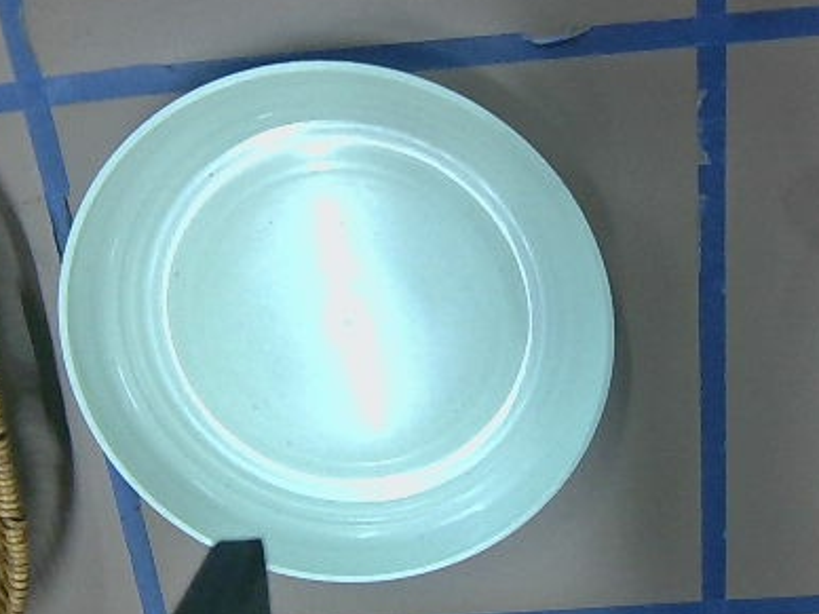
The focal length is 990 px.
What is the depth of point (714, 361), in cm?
37.6
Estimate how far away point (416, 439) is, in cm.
38.1
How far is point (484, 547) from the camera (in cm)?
37.5
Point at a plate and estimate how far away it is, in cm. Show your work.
Position in the image: (336, 311)
Edge pixels: (79, 215), (595, 424)
Size in the image = √((595 − 79)² + (424 − 215)²) = 557 px
Physical size ≈ 19.5 cm
Distance from the camera = focal length × physical size ÷ size in the image = 990 × 19.5 ÷ 557 = 34.7 cm
